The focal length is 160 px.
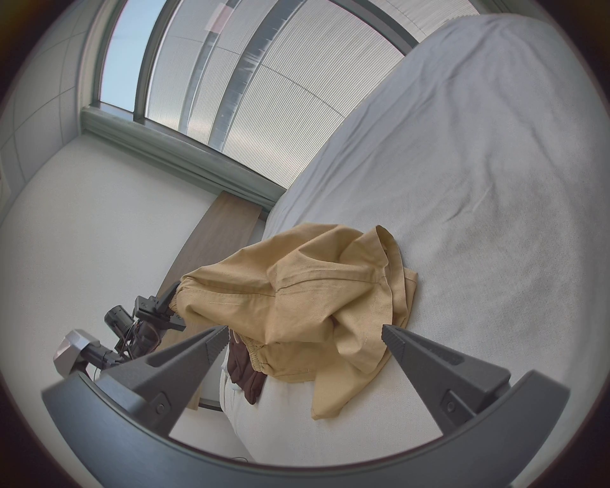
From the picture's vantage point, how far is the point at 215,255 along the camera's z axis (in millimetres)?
1022

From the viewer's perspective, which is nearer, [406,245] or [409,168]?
[406,245]

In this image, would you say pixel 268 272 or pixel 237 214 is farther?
pixel 237 214

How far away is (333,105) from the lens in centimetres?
88.0

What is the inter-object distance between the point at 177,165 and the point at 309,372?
1632mm

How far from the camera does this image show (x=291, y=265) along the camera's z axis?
212mm

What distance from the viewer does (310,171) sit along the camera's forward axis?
0.877 metres

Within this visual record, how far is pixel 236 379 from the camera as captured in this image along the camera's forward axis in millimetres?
407

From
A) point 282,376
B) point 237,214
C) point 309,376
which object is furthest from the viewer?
point 237,214

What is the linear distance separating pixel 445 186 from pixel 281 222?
0.759m

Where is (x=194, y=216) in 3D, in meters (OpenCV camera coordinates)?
(-0.861, -0.217, 1.130)

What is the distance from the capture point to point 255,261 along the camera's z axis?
316mm

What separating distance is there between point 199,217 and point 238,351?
1.085 metres

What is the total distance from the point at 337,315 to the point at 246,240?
114.0 centimetres

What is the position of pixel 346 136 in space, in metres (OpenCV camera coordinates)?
(0.185, -0.475, 0.634)

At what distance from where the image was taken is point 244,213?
132.1 centimetres

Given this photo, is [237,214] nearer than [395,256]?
No

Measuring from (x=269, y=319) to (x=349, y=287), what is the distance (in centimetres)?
15.5

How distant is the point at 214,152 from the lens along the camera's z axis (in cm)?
115.1

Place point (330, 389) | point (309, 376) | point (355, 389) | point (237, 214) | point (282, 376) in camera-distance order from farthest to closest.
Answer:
point (237, 214), point (282, 376), point (309, 376), point (330, 389), point (355, 389)

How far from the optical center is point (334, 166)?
1.895 ft

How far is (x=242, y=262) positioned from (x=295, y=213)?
1.512 feet

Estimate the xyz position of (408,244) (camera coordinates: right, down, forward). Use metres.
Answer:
(0.142, 0.001, 0.201)
